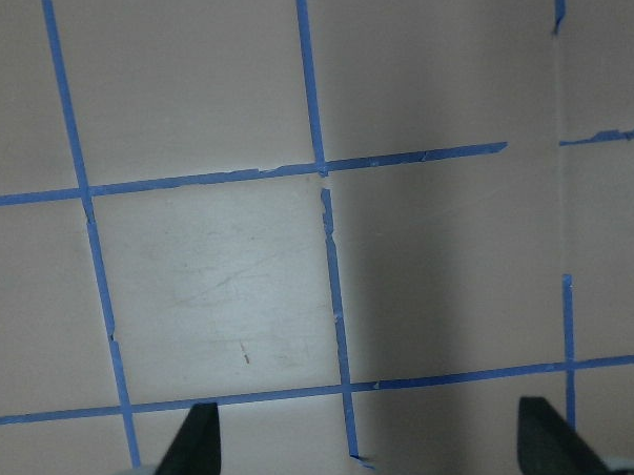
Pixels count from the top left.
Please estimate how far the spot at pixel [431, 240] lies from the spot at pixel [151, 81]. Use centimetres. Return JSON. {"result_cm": 32.0}
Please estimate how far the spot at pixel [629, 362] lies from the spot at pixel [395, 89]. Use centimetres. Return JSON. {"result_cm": 38.3}
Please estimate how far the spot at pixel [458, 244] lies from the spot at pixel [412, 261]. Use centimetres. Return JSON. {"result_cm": 5.0}
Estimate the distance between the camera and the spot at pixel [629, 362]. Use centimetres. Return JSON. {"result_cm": 51.8}
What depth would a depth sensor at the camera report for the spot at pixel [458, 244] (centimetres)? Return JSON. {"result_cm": 50.0}
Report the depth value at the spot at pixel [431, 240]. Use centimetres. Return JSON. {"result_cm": 50.0}
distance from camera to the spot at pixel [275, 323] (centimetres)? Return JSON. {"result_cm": 51.9}
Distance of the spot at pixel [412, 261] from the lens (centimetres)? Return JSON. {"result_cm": 50.4}
